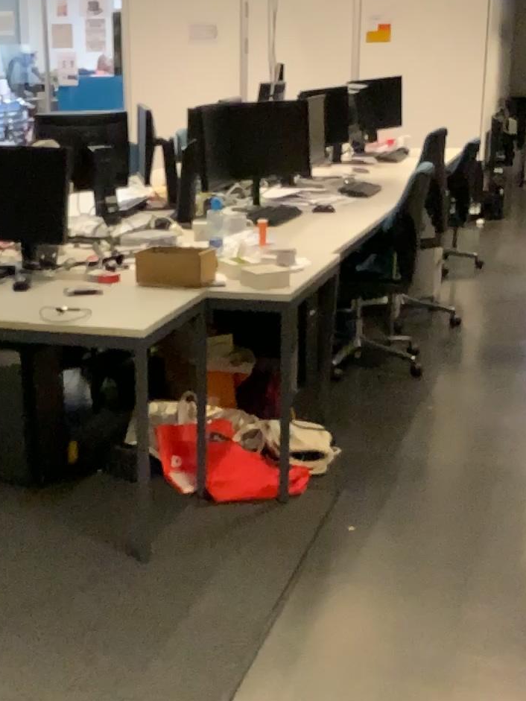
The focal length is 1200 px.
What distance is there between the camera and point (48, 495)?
13.4ft

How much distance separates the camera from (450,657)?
119 inches

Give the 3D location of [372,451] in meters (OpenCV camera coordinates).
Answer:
(0.42, 0.39, 4.61)

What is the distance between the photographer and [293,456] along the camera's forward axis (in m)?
4.18

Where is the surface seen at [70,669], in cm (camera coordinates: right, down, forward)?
(-48, 80, 294)

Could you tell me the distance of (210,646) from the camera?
308 centimetres

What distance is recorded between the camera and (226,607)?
10.8ft

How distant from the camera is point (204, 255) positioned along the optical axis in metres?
4.23

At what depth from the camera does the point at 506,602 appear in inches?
132

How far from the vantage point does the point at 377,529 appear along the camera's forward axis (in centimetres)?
387

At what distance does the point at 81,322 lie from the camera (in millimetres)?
3655

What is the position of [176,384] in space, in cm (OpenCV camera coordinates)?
(-30, 12, 412)
